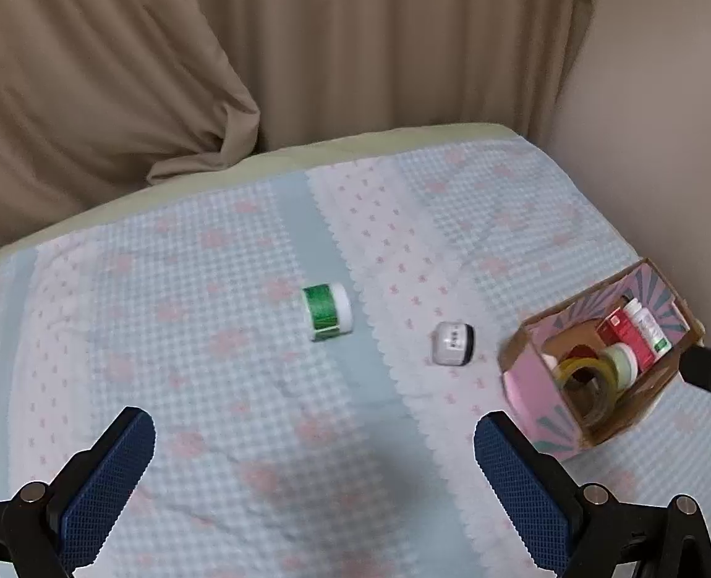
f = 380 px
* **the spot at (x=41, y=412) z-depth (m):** 0.402
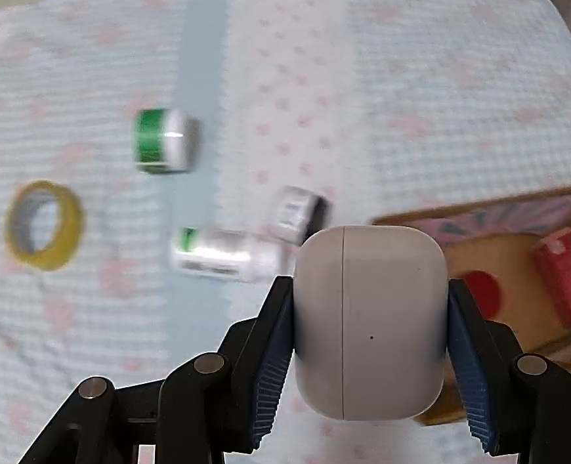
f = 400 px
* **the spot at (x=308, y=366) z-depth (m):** 0.115
